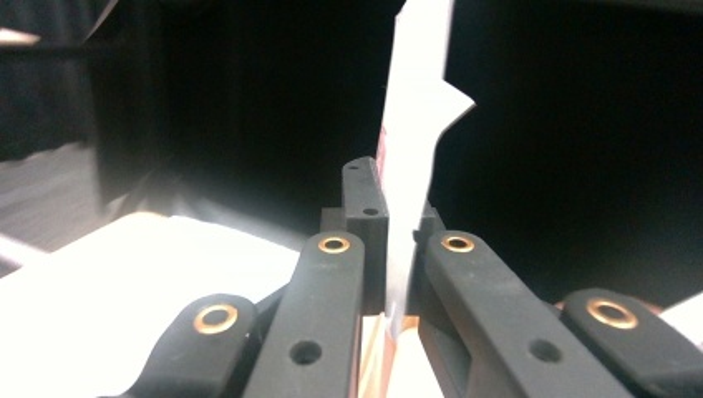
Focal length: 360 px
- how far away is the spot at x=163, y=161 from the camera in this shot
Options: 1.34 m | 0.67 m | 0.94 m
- 1.34 m
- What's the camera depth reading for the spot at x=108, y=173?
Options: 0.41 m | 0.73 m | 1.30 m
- 1.30 m
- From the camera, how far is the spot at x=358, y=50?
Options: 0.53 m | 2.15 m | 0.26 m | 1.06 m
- 1.06 m
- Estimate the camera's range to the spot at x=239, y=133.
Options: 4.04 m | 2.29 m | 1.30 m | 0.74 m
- 1.30 m
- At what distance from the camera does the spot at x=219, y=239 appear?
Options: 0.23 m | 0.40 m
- 0.40 m
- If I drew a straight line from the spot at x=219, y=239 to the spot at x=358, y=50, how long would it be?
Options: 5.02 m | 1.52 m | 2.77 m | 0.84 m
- 0.84 m
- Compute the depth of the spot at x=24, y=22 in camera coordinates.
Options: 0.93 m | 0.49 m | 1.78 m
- 1.78 m
